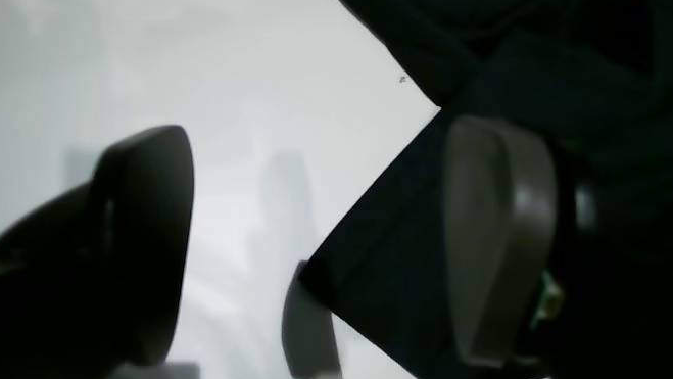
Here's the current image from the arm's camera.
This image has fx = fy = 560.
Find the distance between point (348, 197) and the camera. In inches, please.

Around 9.0 inches

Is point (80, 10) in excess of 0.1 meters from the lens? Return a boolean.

True

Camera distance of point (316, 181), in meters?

Around 0.227 meters

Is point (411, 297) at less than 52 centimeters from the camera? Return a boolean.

True

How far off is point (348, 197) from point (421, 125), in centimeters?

Around 4.4 centimeters

